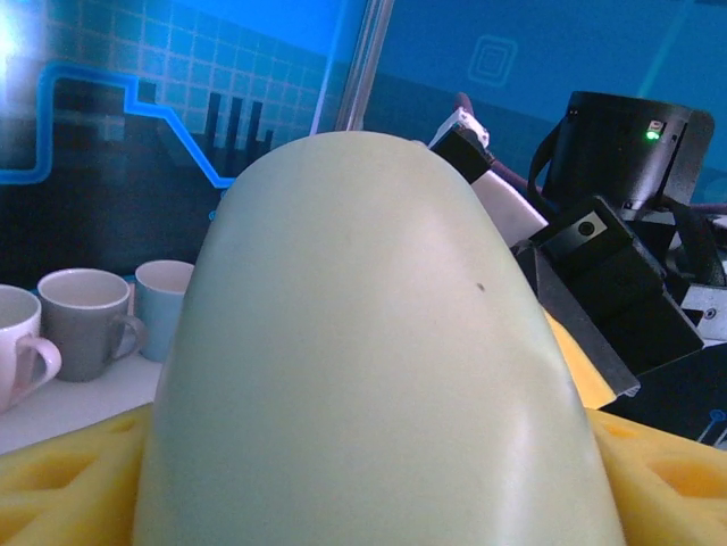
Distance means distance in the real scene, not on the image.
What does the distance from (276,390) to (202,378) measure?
0.52 inches

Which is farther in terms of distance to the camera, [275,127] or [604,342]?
[275,127]

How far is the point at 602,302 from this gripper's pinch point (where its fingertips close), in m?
0.120

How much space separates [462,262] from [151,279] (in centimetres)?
51.8

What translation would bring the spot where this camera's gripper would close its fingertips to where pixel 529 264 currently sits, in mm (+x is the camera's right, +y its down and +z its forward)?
(57, -37, 60)

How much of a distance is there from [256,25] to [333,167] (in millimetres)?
725

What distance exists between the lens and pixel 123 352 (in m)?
0.491

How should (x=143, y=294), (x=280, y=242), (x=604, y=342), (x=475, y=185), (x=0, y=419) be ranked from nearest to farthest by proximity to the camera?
(x=280, y=242)
(x=604, y=342)
(x=475, y=185)
(x=0, y=419)
(x=143, y=294)

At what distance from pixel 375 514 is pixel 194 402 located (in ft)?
0.100

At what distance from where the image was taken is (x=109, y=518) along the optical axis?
67mm

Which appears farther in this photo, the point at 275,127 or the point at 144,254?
the point at 275,127

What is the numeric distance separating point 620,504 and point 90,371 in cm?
51.8

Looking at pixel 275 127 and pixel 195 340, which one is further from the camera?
pixel 275 127

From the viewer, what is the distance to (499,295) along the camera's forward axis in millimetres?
78

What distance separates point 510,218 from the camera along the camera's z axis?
0.195m

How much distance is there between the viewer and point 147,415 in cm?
8.5

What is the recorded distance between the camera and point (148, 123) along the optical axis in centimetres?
63.8

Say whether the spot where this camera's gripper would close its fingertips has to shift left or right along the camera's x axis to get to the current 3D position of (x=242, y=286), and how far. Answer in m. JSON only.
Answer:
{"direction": "left", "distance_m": 0.022}

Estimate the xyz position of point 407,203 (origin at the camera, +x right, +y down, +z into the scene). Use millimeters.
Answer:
(9, -14, 90)

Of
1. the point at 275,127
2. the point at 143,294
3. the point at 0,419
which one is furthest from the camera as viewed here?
the point at 275,127

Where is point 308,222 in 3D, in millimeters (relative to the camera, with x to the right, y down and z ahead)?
(-10, -9, 83)

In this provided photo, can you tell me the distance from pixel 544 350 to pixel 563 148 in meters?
0.195

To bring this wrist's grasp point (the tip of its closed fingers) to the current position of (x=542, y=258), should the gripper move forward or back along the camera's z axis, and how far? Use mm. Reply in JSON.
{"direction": "forward", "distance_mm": 65}

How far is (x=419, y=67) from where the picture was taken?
32.98 inches

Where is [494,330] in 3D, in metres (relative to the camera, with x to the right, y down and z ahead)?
(0.021, 0.009, 0.071)

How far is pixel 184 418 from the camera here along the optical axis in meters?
0.064

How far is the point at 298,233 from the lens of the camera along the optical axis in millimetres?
81
